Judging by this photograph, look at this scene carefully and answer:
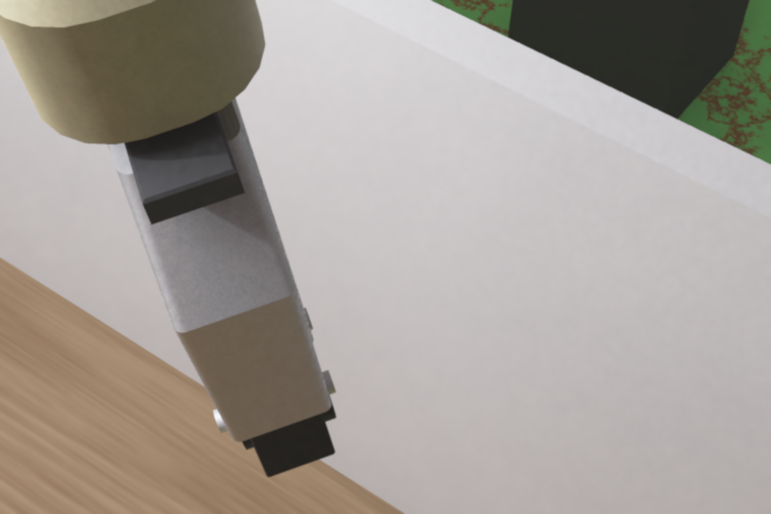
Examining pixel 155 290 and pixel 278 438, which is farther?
pixel 155 290

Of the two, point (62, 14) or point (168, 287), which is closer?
point (62, 14)

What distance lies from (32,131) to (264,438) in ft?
1.251

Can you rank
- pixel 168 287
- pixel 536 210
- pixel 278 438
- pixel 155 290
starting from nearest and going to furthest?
pixel 168 287 < pixel 278 438 < pixel 536 210 < pixel 155 290

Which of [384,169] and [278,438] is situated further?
[384,169]

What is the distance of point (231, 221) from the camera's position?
0.233 m

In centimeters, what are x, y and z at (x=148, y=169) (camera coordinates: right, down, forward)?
(-3.4, -1.3, 22.2)

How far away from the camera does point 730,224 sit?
17.74 inches

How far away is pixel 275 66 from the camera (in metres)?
0.535

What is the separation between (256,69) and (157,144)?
18 millimetres

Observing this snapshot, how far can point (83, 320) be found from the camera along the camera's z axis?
2.407 feet

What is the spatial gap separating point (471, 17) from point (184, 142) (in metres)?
1.783

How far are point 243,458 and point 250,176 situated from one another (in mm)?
466

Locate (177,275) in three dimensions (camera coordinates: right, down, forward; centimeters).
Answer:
(-3.1, 0.3, 23.3)

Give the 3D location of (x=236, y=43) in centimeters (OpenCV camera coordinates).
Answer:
(-2.1, -3.0, 21.5)

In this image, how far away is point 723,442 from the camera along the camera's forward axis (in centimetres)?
51.2

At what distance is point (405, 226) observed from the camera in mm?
545

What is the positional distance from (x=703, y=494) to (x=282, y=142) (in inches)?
7.63

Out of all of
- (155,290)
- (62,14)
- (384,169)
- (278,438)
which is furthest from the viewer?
(155,290)

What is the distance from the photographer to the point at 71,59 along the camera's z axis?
204 millimetres

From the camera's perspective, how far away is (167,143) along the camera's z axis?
0.224 meters

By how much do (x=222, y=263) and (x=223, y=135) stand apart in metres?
0.021

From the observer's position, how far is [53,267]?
0.730m
